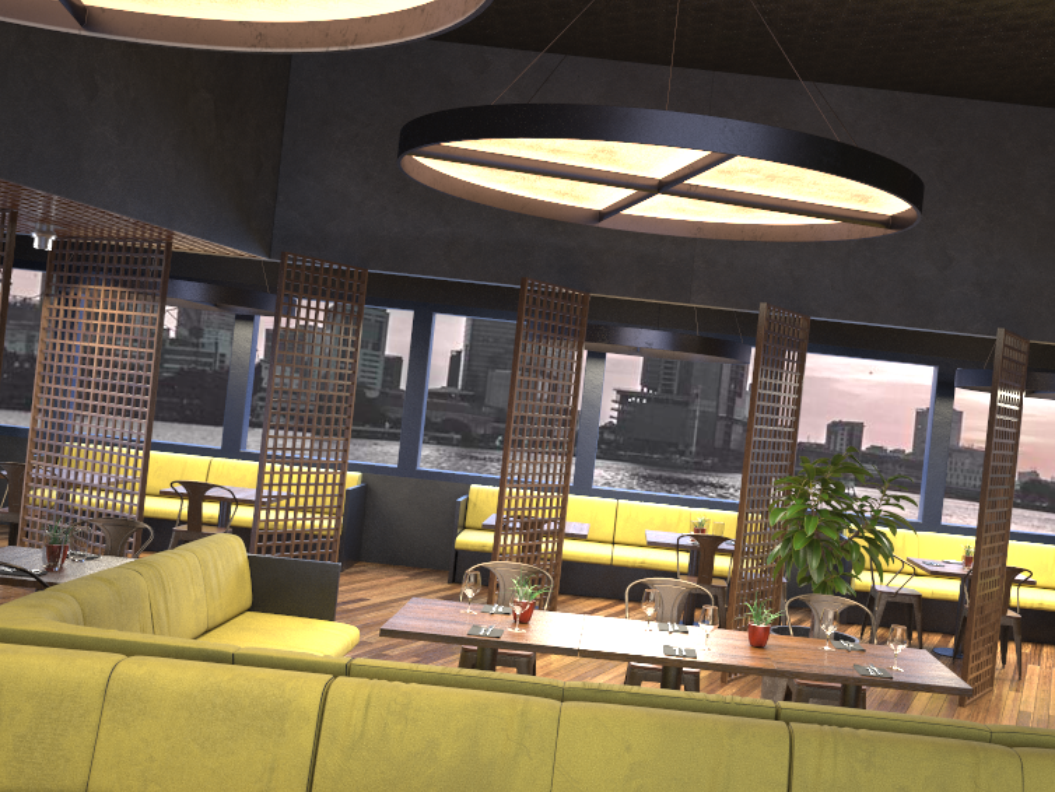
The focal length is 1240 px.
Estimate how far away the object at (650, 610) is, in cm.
626.3
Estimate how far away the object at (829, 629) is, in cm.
627.5
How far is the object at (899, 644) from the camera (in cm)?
594.0
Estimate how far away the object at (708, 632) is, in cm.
592.8
